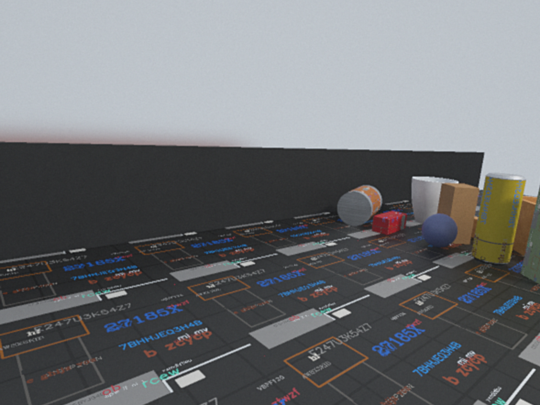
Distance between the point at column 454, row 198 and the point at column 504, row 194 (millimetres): 109 millimetres
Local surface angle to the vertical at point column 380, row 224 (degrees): 0 deg
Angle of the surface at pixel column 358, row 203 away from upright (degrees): 0 deg
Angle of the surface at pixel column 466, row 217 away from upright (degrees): 0 deg
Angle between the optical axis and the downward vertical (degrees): 79 deg
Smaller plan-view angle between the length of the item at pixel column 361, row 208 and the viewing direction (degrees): 27 deg
